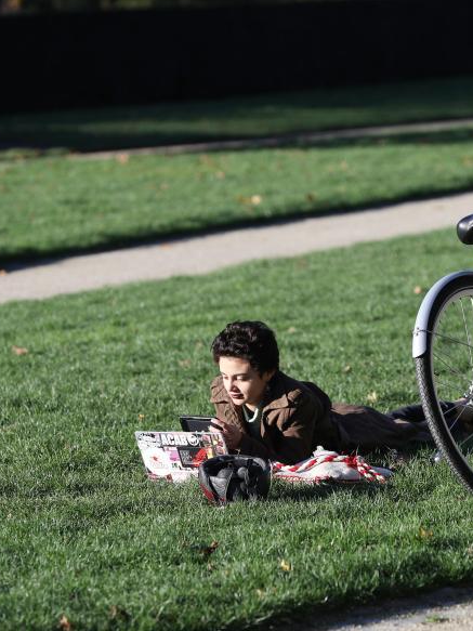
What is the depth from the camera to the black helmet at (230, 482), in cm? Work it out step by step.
Opposite edges: (198, 479), (271, 479)
True size across the line of sight ≈ 28.7 cm
Size in pixels = 271 − 198 = 73 px
Focal length ≈ 2570 px
Depth = focal length × true size / size in pixels = 2570 × 28.7 / 73 = 1010.4 cm
